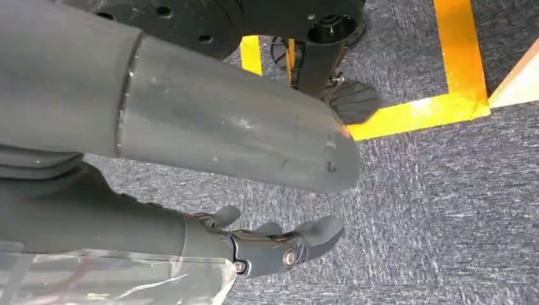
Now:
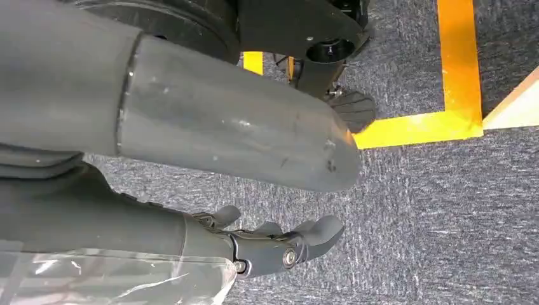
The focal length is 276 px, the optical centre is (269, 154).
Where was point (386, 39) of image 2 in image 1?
[383, 28]
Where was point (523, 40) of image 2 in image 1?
[521, 16]
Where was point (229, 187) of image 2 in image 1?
[236, 189]
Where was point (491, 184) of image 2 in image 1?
[503, 163]
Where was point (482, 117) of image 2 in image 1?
[487, 96]
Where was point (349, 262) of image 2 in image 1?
[364, 254]
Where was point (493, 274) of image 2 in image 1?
[514, 254]
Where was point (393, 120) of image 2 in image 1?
[397, 107]
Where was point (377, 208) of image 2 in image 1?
[388, 197]
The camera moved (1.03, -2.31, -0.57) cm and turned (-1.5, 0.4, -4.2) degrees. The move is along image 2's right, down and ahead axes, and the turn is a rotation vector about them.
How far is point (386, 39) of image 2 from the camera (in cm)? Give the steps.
In image 1: (383, 28)
Lens distortion: small
Corrected for the turn = (383, 28) rotated by (1.5, -0.4, 4.2) degrees = (391, 28)
Parallax in y = 28 − 39 = -11 px
Pixels from centre = 28 − 154 = -126 px
Depth = (focal length × move down − pixels from centre × move ahead) ÷ parallax = (276 × (-2.31) − (-126) × (-0.57)) ÷ (-11) = (-637.56 − 71.82) ÷ (-11) = -709.38 ÷ (-11) = 64.5 cm
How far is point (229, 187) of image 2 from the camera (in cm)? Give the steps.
In image 1: (236, 189)
Lens distortion: small
Corrected for the turn = (236, 189) rotated by (1.5, -0.4, 4.2) degrees = (232, 179)
Parallax in y = 179 − 187 = -8 px, too small to triangulate
Depth by eye ≈ 77.6 cm
